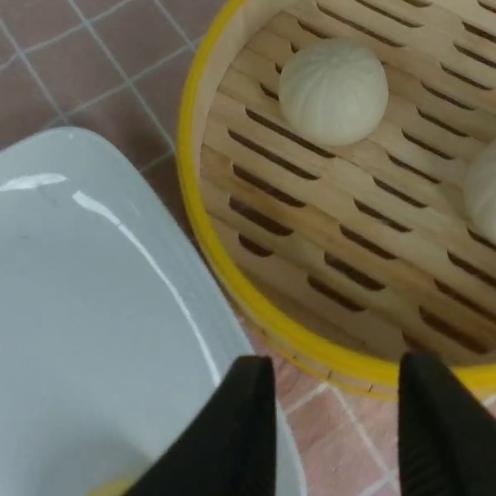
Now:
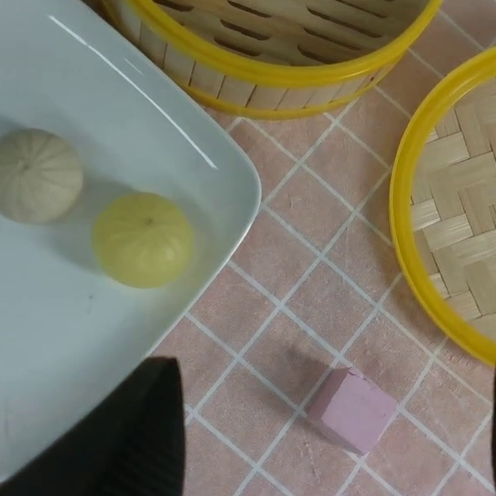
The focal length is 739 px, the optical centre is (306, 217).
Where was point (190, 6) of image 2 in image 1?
[289, 230]
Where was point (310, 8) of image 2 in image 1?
[451, 254]
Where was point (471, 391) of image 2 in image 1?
out of view
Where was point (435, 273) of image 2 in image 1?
out of view
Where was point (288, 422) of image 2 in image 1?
out of view
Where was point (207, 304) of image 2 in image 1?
out of view
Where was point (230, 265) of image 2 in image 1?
out of view
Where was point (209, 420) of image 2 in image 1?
out of view
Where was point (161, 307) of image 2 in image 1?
out of view
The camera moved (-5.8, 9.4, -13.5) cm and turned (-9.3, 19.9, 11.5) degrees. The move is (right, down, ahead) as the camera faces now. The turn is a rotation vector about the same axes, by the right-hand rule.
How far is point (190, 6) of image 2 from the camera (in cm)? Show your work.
Match in image 1: (289, 230)
Lens distortion: small
With the camera's turn undone = (289, 230) rotated by (9.3, -19.9, -11.5) degrees = (9, 136)
Disparity in x = 9 - 190 = -181 px
Pixels from centre = 9 - 306 = -297 px
Depth = (focal length * move right - pixels from centre * move ahead) / disparity = (739 * (-5.8) - (-297) * (-13.5)) / (-181) = (-4286.2 - 4009.5) / (-181) = -8295.7 / (-181) = 45.8 cm
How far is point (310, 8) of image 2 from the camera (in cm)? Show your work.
Match in image 1: (451, 254)
Lens distortion: small
With the camera's turn undone = (451, 254) rotated by (9.3, -19.9, -11.5) degrees = (185, 130)
Disparity in x = 185 - 310 = -125 px
Pixels from centre = 185 - 306 = -121 px
Depth = (focal length * move right - pixels from centre * move ahead) / disparity = (739 * (-5.8) - (-121) * (-13.5)) / (-125) = (-4286.2 - 1633.5) / (-125) = -5919.7 / (-125) = 47.4 cm
